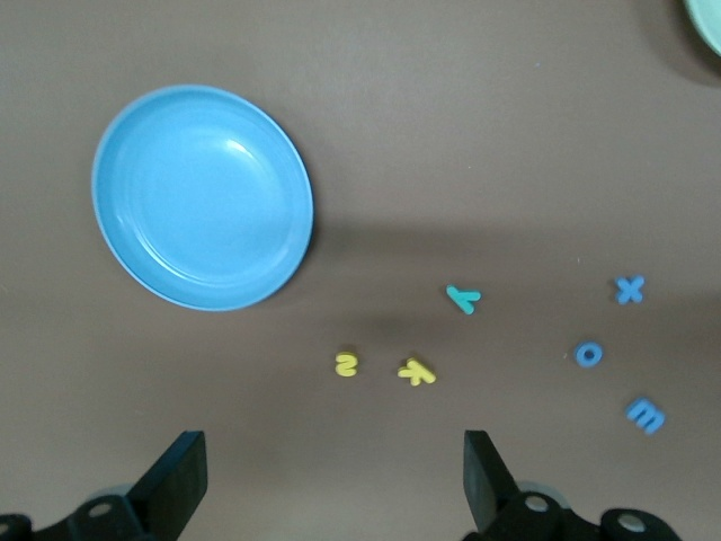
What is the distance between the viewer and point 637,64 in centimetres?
36.2

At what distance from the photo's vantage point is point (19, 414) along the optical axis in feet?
1.587

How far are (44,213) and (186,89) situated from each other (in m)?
0.198

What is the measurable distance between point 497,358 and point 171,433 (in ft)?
1.190

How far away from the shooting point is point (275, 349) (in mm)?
449

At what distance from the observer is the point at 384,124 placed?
38.4 cm

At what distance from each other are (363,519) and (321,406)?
0.155 meters

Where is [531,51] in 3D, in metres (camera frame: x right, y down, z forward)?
(0.140, -0.188, 0.363)

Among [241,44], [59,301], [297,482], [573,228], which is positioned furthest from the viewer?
[297,482]

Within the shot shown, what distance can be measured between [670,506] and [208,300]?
547mm

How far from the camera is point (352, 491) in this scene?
1.622 feet

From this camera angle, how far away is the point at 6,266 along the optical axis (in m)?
0.436

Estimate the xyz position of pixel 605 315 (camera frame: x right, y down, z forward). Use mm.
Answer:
(236, 39, 424)

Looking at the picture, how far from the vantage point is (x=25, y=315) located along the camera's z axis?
17.72 inches

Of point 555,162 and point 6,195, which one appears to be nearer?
point 555,162

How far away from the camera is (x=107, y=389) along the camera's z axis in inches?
18.52

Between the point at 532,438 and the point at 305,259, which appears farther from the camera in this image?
the point at 532,438
